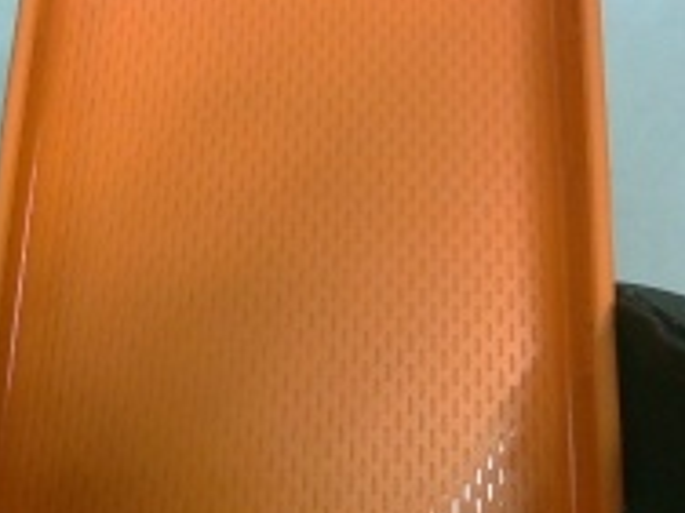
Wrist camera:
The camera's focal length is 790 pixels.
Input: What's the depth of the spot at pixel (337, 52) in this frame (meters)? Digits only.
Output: 0.102
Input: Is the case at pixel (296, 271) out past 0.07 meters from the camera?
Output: yep
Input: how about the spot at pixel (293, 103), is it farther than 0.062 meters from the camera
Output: yep
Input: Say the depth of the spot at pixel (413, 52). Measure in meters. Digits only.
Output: 0.103
